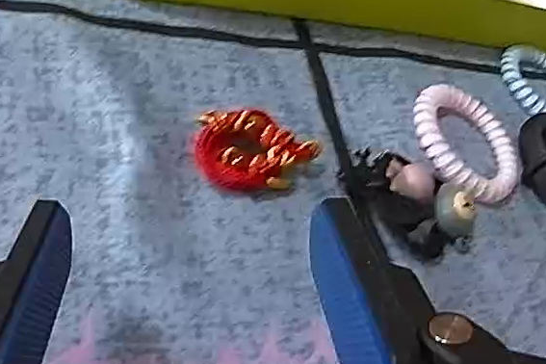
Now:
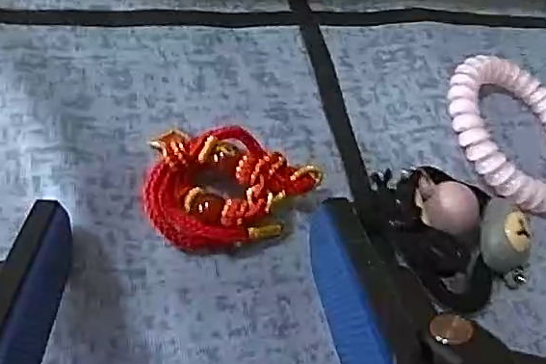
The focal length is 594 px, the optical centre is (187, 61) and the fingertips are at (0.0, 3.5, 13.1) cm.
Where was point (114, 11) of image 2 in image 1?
[168, 25]
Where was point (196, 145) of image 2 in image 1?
[234, 116]
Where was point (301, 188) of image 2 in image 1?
[305, 156]
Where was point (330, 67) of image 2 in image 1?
[326, 82]
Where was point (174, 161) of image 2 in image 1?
[218, 126]
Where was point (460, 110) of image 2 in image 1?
[422, 120]
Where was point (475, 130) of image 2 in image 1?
[433, 134]
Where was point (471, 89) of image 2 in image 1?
[431, 107]
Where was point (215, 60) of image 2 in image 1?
[243, 67]
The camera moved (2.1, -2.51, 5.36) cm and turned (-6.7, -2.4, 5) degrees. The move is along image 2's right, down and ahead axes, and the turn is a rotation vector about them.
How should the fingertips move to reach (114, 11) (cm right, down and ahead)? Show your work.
Same point in image 1: (168, 25)
Lens distortion: small
With the camera's turn undone = (168, 25) rotated by (6.7, 2.4, -5) degrees = (187, -45)
Parallax in x = 187 - 114 = 73 px
Pixels from centre = 187 - 187 = 0 px
Depth = (focal length * move right - pixels from centre * move ahead) / parallax = (594 * 2.1 - 0 * 5.36) / 73 = (1247.4 - 0) / 73 = 1247.4 / 73 = 17.1 cm
Right of the camera = (x - centre x) * depth / focal length = (114 - 187) * 17.1 / 594 = -2.1 cm
Down from the camera = (y - centre y) * depth / focal length = (11 - 61) * 17.1 / 594 = -1.4 cm
From the fingertips = (right, down, depth) - fingertips = (-2.1, -1.4, 17.1) - (0.0, 3.5, 13.1) = (-2.1, -4.9, 4.0) cm
Would closing now pinch that exact spot? no
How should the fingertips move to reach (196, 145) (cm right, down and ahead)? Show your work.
Same point in image 1: (234, 116)
Lens distortion: small
With the camera's turn undone = (234, 116) rotated by (6.7, 2.4, -5) degrees = (261, 41)
Parallax in y = 41 - 145 = -104 px
Pixels from centre = 41 - 61 = -20 px
Depth = (focal length * move down - pixels from centre * move ahead) / parallax = (594 * (-2.51) - (-20) * 5.36) / (-104) = (-1490.94 - (-107.2)) / (-104) = -1383.74 / (-104) = 13.3 cm
Right of the camera = (x - centre x) * depth / focal length = (196 - 187) * 13.3 / 594 = 0.2 cm
Down from the camera = (y - centre y) * depth / focal length = (145 - 61) * 13.3 / 594 = 1.9 cm
From the fingertips = (right, down, depth) - fingertips = (0.2, 1.9, 13.3) - (0.0, 3.5, 13.1) = (0.2, -1.6, 0.2) cm
Would closing now pinch that exact spot? maybe
